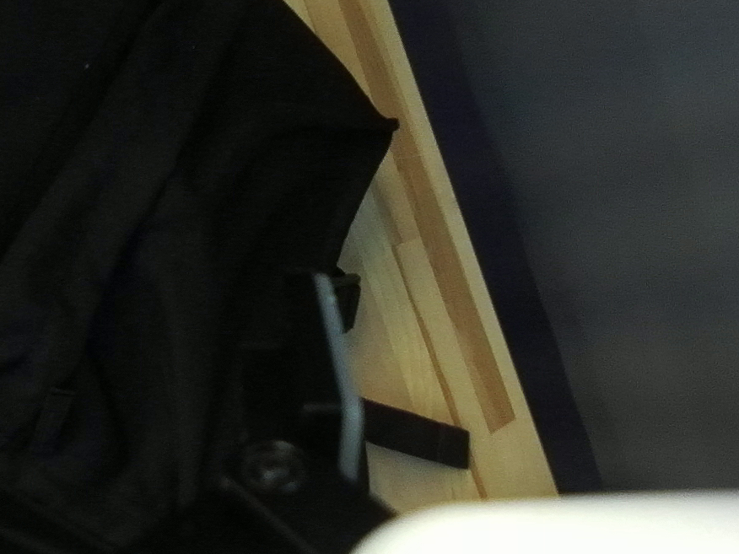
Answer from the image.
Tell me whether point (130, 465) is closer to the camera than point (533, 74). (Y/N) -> Y
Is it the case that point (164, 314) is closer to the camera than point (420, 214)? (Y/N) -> Y
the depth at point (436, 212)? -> The depth is 632 millimeters.
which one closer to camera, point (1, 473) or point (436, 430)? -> Going with point (1, 473).
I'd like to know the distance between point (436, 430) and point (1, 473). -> Estimated: 314 millimeters.
